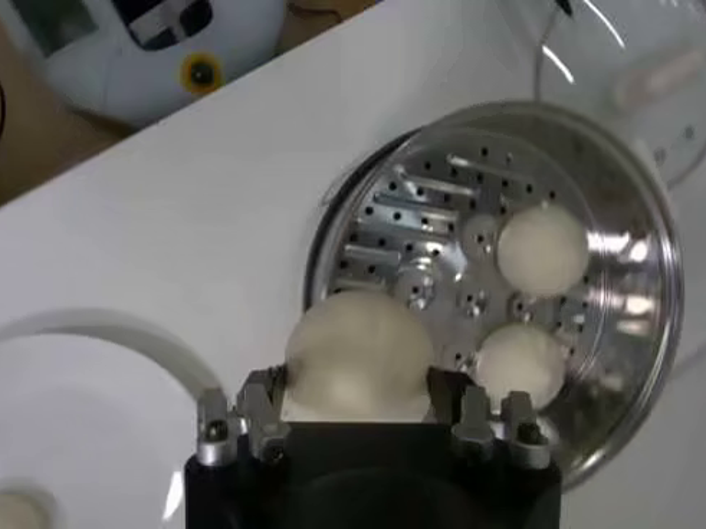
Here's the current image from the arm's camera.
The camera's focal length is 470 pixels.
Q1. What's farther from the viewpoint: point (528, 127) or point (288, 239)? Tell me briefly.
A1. Between point (528, 127) and point (288, 239), the greater distance from the camera belongs to point (288, 239).

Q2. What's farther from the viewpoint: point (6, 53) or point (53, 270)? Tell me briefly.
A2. Between point (6, 53) and point (53, 270), the greater distance from the camera belongs to point (6, 53).

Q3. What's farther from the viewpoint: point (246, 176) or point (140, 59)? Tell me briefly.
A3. Between point (246, 176) and point (140, 59), the greater distance from the camera belongs to point (140, 59).

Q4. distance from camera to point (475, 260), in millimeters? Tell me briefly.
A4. Point (475, 260) sits 410 mm from the camera.

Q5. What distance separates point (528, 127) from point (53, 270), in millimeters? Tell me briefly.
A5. In the real scene, point (528, 127) and point (53, 270) are separated by 458 mm, point to point.

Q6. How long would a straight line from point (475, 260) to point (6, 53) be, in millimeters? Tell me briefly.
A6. Point (475, 260) and point (6, 53) are 1211 mm apart.

